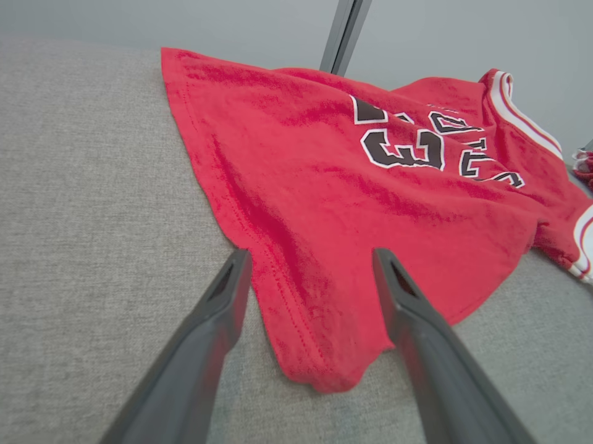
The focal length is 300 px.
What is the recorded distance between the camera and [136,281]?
0.143 m

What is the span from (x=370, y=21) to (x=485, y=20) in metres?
0.270

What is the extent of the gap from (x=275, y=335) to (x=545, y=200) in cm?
28.1

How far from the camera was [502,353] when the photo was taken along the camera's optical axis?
0.537 feet

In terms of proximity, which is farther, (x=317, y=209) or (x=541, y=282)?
(x=541, y=282)

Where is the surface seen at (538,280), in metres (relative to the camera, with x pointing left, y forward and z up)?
(-0.180, 0.207, -0.043)

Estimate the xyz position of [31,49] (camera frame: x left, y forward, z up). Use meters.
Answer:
(0.227, 0.271, 0.149)

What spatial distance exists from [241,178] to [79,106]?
0.130 m

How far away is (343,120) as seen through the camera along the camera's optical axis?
9.82 inches

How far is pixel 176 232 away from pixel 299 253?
66 mm

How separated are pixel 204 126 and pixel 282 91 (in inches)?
2.79

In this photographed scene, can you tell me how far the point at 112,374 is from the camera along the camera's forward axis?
11.9cm

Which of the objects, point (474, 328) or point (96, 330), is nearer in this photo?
point (96, 330)

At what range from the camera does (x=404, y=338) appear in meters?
0.074

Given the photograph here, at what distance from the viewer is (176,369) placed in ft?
0.210

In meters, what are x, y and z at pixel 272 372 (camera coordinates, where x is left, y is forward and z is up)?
(0.011, 0.132, -0.066)

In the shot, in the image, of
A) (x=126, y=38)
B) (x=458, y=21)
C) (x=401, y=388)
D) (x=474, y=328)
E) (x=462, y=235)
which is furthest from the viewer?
(x=458, y=21)

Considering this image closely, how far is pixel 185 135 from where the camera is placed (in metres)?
0.215

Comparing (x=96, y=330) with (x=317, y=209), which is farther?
(x=317, y=209)

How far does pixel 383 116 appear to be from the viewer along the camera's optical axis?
250 millimetres

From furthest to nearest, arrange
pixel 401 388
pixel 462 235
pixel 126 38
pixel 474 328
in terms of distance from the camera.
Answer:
1. pixel 126 38
2. pixel 462 235
3. pixel 474 328
4. pixel 401 388

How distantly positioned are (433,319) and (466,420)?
24 millimetres

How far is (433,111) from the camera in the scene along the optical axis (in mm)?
280
